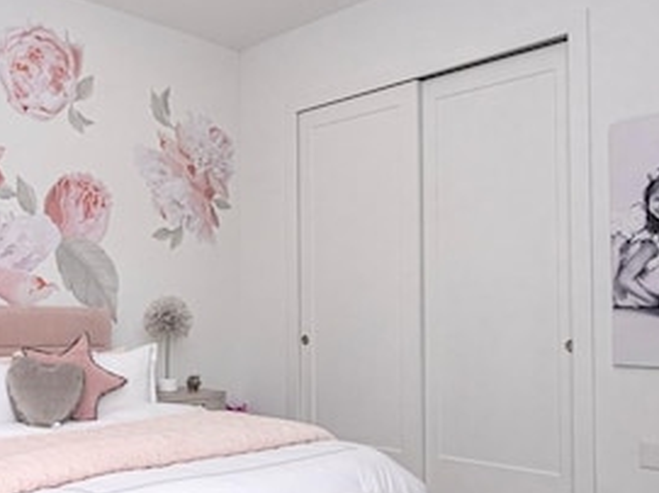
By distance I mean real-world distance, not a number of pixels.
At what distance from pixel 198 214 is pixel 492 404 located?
7.37ft

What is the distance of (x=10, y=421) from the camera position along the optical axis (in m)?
3.06

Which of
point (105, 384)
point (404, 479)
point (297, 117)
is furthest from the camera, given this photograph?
point (297, 117)

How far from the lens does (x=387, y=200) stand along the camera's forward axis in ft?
15.5

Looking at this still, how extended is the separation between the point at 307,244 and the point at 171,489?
309 centimetres

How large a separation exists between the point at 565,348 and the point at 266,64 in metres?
2.78

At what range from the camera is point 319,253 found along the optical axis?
16.4 ft

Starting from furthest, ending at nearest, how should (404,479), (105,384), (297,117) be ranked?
(297,117) > (105,384) > (404,479)

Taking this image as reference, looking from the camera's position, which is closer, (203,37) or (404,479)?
(404,479)

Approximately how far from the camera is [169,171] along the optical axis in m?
4.91

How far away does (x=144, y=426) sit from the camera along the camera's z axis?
9.26ft

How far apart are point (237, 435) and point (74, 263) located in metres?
2.07

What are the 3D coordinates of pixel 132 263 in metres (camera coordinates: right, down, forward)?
(-1.27, 0.11, 4.63)

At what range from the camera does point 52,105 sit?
423 centimetres

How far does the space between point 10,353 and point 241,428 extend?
162cm

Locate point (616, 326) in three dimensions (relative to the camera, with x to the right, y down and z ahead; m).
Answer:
(1.30, 0.39, 3.79)

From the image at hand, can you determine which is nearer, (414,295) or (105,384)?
(105,384)

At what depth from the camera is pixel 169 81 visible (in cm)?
498

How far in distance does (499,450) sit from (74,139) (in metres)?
3.01

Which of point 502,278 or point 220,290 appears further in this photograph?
point 220,290

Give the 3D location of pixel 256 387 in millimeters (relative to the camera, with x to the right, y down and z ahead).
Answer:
(-534, 1007, 5232)

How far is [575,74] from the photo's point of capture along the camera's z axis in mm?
4016

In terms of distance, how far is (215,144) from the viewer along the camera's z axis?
5287 mm
